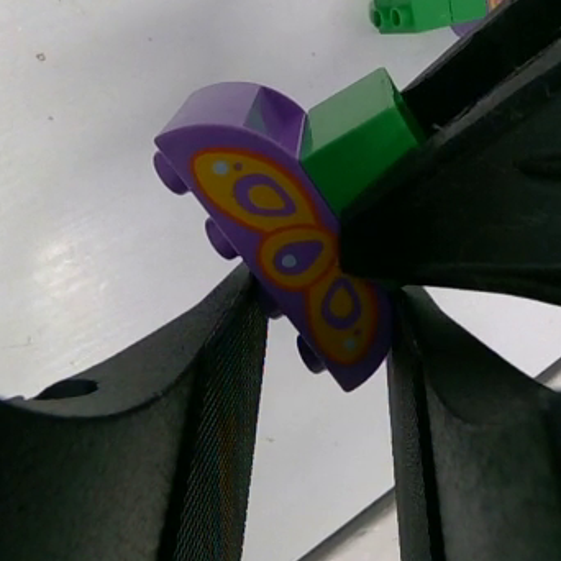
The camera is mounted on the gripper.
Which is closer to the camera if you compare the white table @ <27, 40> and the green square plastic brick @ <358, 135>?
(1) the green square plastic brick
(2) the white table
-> 1
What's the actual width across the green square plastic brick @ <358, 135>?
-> 2.0 centimeters
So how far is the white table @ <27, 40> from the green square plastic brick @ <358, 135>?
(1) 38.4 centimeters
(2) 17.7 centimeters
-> 2
